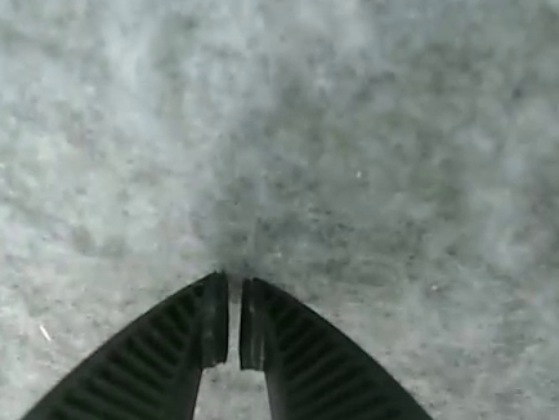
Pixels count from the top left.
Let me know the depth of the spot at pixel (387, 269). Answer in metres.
0.117 m
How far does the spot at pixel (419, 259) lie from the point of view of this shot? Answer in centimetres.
11.5 cm
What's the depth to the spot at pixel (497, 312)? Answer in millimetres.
121 mm
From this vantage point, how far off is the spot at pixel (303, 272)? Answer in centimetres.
11.8 cm
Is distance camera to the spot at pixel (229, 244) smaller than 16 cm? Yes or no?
yes
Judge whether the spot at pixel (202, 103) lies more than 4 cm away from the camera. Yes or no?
yes
